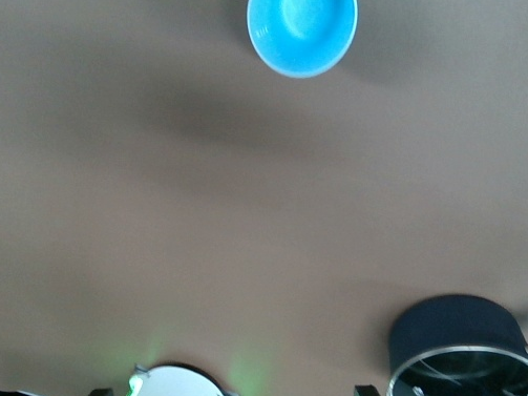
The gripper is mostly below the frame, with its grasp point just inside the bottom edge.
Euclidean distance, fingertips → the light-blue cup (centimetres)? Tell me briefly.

31.1 centimeters away.

